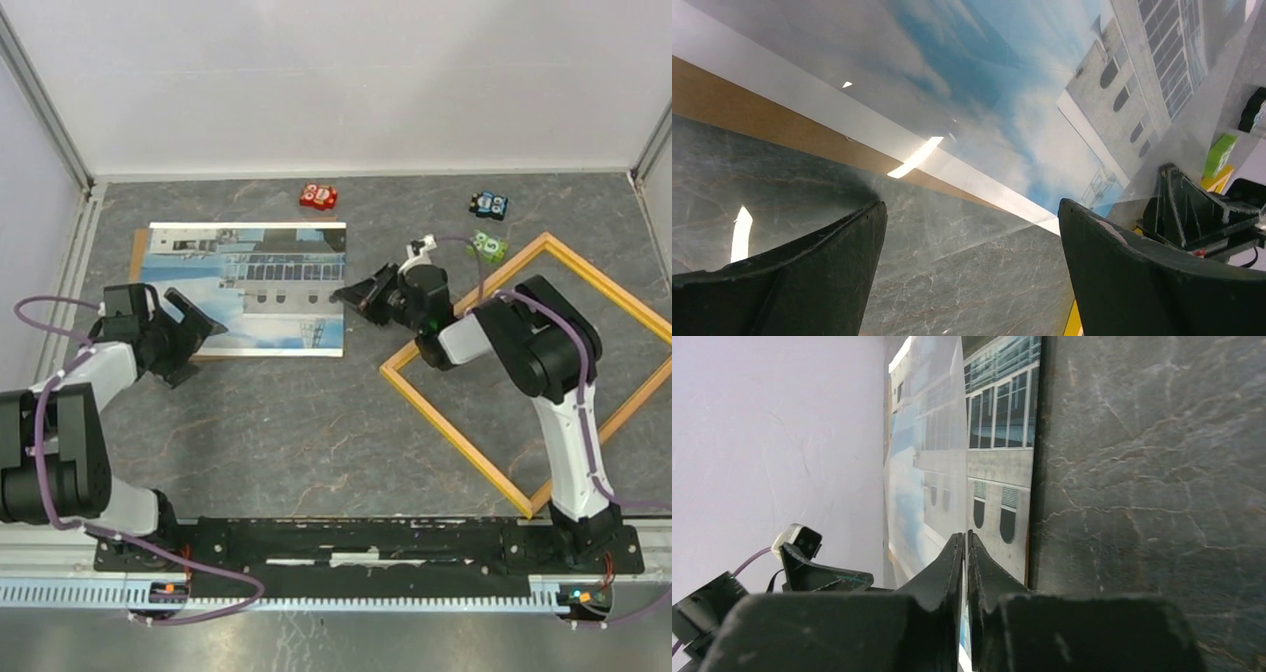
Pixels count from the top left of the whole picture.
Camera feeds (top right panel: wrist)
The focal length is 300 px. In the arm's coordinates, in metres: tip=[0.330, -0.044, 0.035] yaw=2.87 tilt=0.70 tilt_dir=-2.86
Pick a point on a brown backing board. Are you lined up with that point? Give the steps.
Brown backing board: pixel (778, 115)
Spot straight below the gripper: (943, 184)
Error right in the image ≈ -0.064 m
Error up in the image ≈ 0.055 m
Image right, in the arm's axes = (cos(yaw), sin(yaw)) = (cos(2.87), sin(2.87)) = (-0.963, 0.268)
Image up, in the arm's axes = (-sin(yaw), cos(yaw)) = (-0.268, -0.963)
Move = error right · image right + error up · image up = -0.064 · (-0.963, 0.268) + 0.055 · (-0.268, -0.963) = (0.047, -0.070) m
Target = tip + move = (0.330, -0.044) + (0.047, -0.070) = (0.377, -0.114) m
Length of the move = √(0.047² + (-0.070)²) = 0.084 m
Lined up (within 0.02 m)? 0.084 ≥ 0.02, so no
